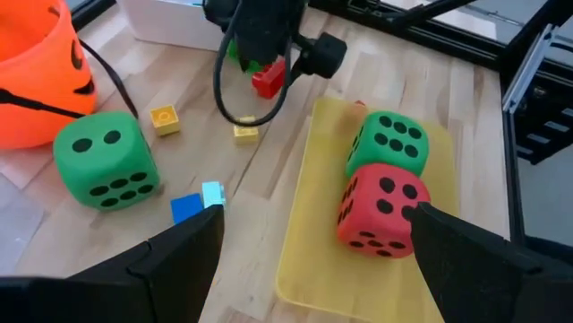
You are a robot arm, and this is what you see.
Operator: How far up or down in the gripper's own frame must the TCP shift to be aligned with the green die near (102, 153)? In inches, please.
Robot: 1.2in down
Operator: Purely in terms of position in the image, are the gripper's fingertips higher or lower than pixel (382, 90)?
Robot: lower
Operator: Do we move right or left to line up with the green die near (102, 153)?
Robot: left
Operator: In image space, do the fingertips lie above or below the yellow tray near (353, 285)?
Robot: above
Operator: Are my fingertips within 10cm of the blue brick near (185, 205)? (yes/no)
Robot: no
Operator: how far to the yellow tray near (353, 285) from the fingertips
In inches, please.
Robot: 10.2in
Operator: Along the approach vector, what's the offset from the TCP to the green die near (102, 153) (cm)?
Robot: 17.2cm
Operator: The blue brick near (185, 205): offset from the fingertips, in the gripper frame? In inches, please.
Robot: 4.9in to the left, 3.8in down and 7.3in forward
